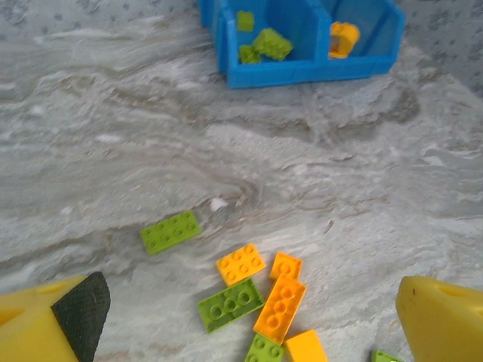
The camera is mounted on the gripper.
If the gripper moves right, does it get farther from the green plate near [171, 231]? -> yep
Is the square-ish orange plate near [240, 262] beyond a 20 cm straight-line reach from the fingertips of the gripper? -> yep
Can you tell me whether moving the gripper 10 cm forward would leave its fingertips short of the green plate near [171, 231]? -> yep
